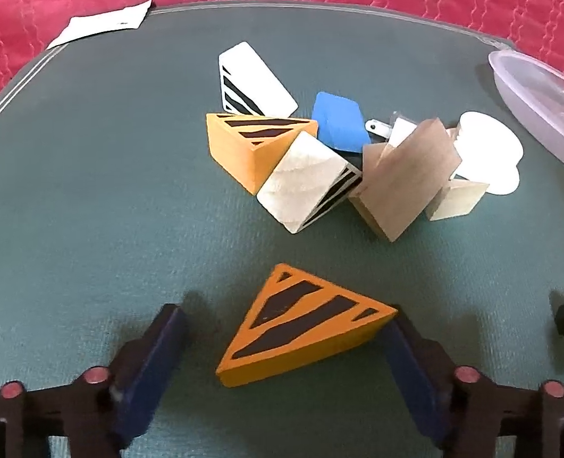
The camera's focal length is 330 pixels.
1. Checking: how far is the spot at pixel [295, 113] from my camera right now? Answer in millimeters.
212 mm
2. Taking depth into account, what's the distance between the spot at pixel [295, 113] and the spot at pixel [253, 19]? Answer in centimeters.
22.7 cm
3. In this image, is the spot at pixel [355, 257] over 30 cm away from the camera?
no
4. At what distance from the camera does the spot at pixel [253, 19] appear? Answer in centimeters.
34.3 cm
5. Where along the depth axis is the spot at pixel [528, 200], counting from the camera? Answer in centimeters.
17.4 cm
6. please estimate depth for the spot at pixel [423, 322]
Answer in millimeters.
125 mm
